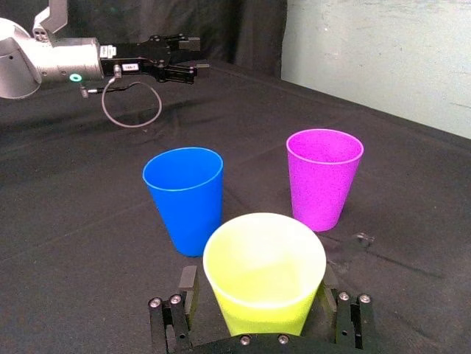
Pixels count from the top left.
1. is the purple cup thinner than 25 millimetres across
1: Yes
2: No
2
